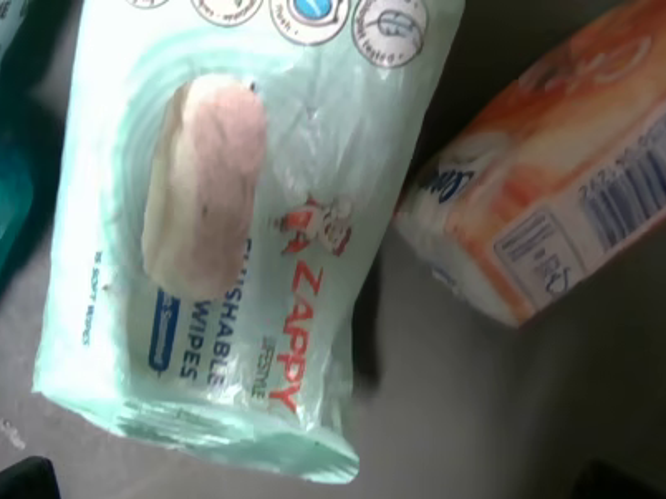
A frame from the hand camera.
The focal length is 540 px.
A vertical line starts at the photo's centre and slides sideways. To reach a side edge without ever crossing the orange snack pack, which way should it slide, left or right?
Left.
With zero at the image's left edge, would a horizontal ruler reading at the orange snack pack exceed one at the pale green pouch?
Yes.
